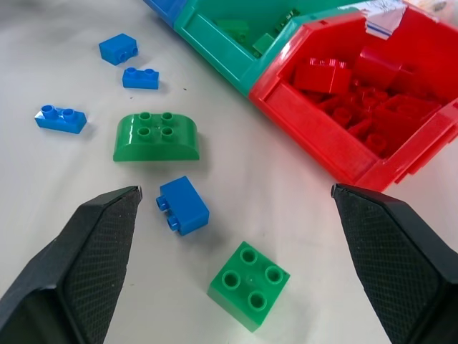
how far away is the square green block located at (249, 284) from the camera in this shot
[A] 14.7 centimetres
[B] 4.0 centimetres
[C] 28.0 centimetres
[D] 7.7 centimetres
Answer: [A]
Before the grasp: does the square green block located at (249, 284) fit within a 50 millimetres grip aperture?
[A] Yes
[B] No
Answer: [A]
